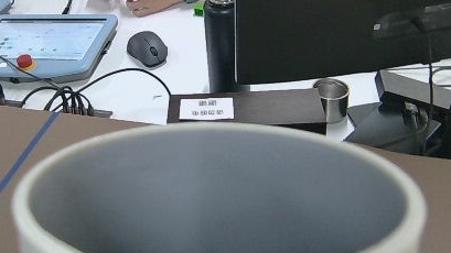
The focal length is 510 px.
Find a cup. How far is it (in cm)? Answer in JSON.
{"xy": [200, 233], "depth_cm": 14.7}
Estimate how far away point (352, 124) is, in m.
0.782
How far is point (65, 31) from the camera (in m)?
1.088
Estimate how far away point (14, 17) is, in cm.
116.3
